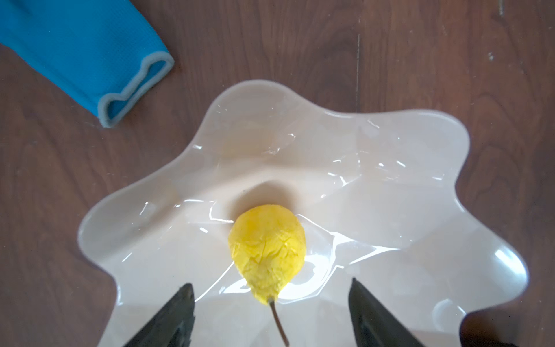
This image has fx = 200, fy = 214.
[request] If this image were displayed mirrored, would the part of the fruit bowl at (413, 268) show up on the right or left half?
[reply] left
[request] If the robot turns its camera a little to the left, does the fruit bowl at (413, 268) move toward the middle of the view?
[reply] no
